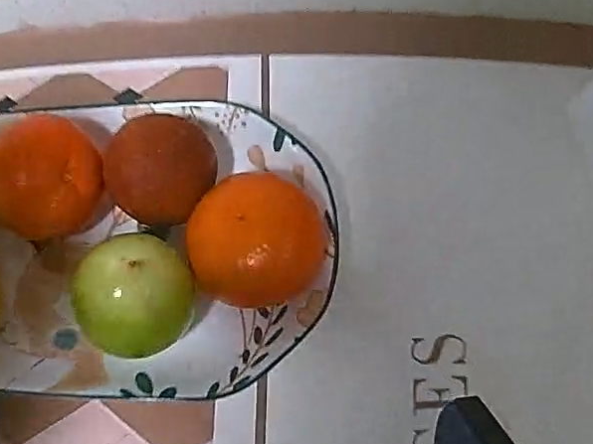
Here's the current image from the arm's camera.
Question: For someone being photographed and looking back at this camera, is the green apple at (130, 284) on their right or left?
Answer: right

Question: Would nudging the camera rightward bring the green apple closer to the middle of the view?
Answer: no

